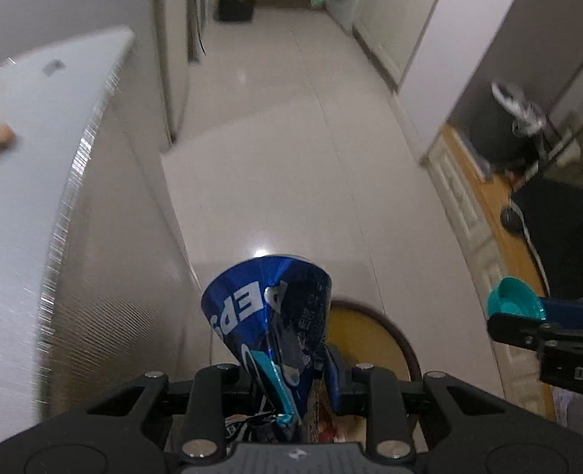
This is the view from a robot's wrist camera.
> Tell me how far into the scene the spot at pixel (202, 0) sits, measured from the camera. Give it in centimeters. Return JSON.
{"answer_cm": 153.4}
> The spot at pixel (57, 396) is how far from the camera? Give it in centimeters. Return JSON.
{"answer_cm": 14.0}
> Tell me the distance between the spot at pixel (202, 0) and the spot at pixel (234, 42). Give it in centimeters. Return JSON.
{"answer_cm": 35.9}
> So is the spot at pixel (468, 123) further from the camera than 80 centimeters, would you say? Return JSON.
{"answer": true}
